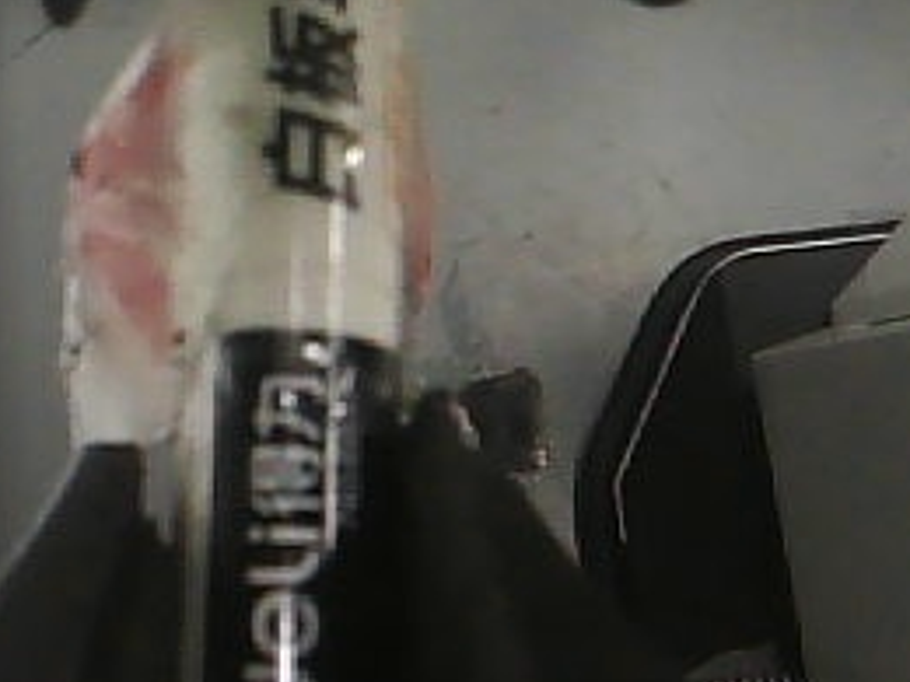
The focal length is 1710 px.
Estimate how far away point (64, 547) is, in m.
0.105
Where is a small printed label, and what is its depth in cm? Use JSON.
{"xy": [302, 400], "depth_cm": 11.2}
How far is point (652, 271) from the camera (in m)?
1.108
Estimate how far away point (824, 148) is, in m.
1.117
